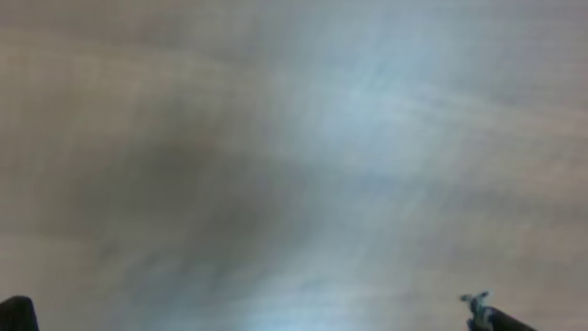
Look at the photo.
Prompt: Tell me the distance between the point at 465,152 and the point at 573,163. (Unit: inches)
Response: 3.3 inches

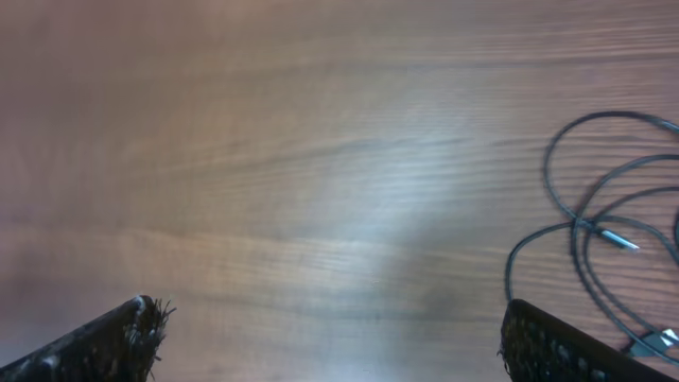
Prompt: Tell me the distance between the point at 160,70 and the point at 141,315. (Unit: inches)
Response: 18.9 inches

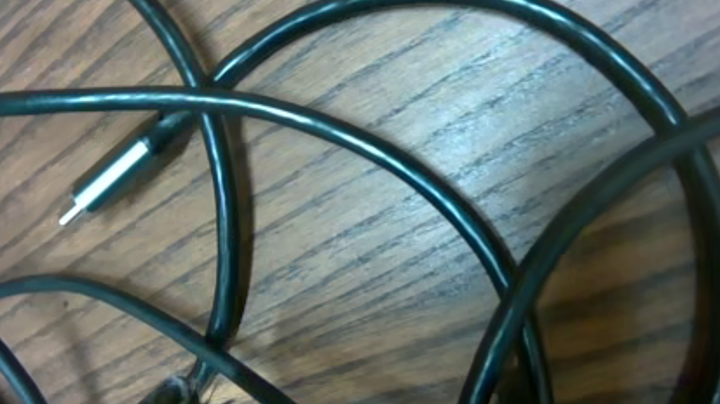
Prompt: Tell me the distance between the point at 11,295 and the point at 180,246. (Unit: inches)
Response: 2.2 inches

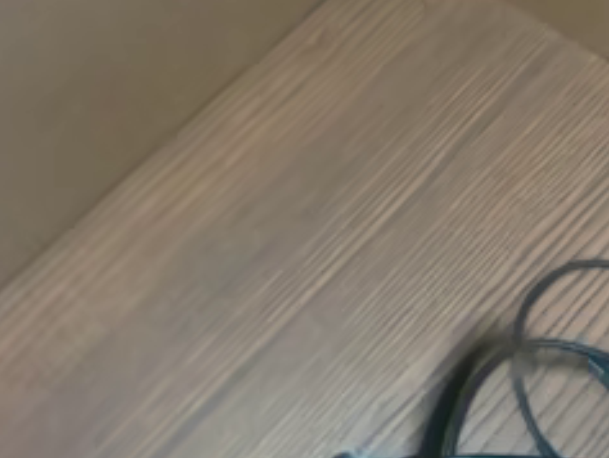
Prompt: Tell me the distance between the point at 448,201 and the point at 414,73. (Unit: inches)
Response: 4.3 inches

